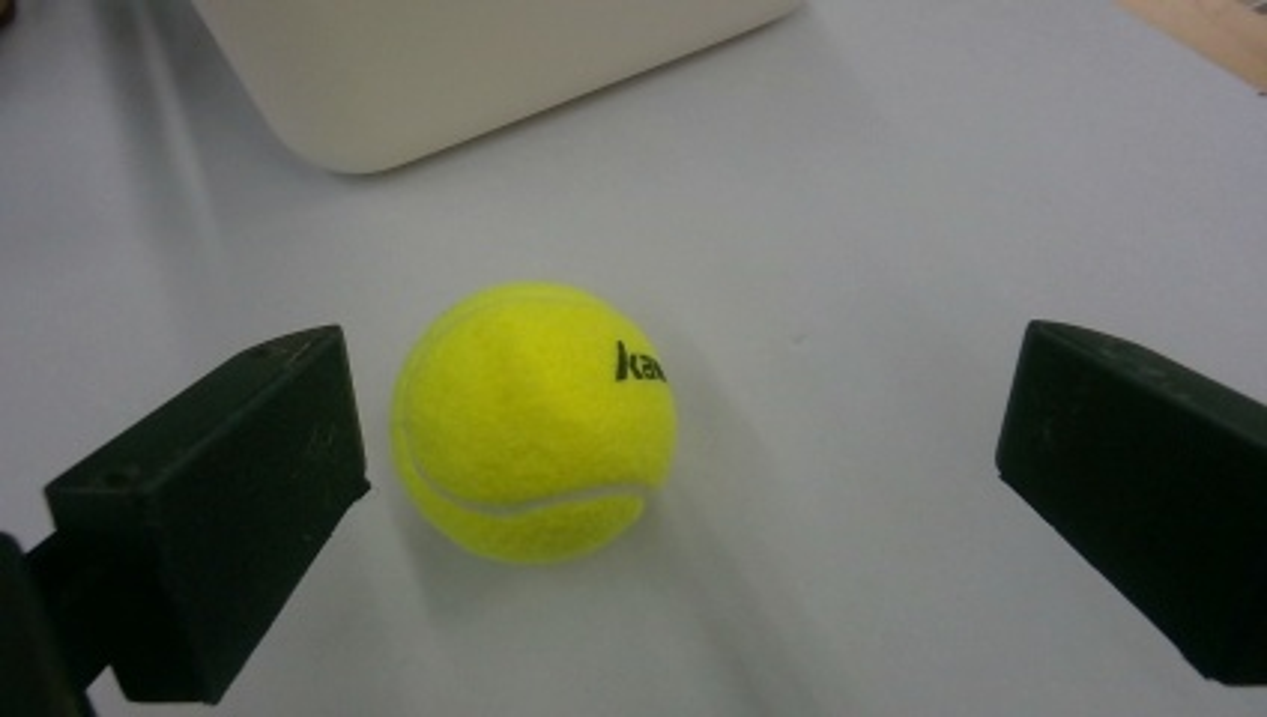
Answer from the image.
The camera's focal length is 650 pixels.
* **the yellow tennis ball breadth (millimetres):** 61
* **viewer distance to the yellow tennis ball (millimetres):** 126
